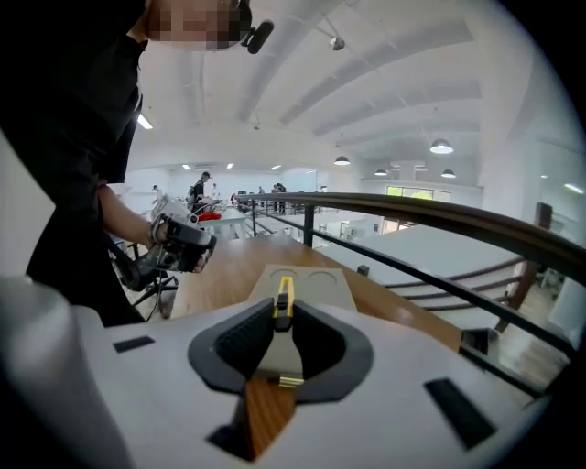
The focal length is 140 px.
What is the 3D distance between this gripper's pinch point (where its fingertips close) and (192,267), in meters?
0.228

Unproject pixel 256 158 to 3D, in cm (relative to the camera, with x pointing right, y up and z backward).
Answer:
(-104.6, 257.6, -437.4)

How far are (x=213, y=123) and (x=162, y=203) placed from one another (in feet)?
16.185

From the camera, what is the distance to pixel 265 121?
3845 mm

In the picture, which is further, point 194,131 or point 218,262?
point 194,131

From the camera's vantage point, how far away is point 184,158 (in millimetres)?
3436

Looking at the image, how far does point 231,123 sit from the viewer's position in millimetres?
3509

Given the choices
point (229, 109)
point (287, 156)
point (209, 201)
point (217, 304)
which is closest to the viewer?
point (217, 304)

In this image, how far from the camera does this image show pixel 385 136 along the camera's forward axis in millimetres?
3715

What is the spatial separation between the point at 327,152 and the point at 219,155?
417.7 cm

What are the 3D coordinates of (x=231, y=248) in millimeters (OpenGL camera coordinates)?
(-301, -82, -712)

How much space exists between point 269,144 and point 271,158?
0.484 m

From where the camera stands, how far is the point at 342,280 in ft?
1.179

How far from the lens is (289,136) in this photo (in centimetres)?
438.7

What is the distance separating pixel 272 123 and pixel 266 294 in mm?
5370

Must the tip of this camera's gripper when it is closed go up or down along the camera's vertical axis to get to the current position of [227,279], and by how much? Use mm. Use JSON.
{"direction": "down", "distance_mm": 109}

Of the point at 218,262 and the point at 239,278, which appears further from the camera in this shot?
the point at 218,262

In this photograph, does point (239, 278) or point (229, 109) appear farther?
point (229, 109)

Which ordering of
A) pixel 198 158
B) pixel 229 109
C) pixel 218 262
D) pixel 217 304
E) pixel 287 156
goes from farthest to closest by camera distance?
1. pixel 287 156
2. pixel 198 158
3. pixel 229 109
4. pixel 218 262
5. pixel 217 304

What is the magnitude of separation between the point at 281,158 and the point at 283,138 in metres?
0.697

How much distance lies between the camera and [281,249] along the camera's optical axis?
2.370 ft

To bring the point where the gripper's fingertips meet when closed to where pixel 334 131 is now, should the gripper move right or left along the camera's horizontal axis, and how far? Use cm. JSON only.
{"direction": "right", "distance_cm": 169.3}

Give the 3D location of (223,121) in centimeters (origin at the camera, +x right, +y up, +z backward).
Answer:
(-195.1, 346.4, -334.6)

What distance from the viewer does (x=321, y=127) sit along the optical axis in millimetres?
4162

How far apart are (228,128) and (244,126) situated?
0.504 m

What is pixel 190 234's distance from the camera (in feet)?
0.712

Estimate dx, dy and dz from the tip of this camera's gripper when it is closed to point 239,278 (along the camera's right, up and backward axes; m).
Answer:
(-0.162, -0.108, -0.355)
